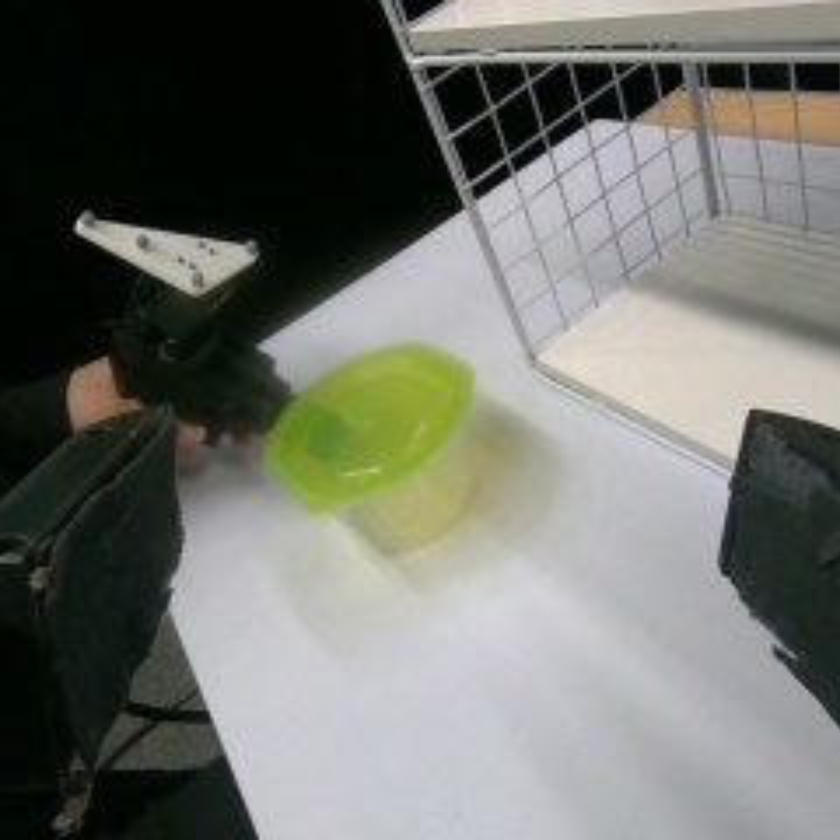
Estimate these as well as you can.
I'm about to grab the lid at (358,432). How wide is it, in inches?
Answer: 4.2
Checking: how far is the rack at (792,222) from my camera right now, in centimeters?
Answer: 43.4
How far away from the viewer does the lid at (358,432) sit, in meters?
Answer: 0.397
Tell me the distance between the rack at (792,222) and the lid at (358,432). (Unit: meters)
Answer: 0.278
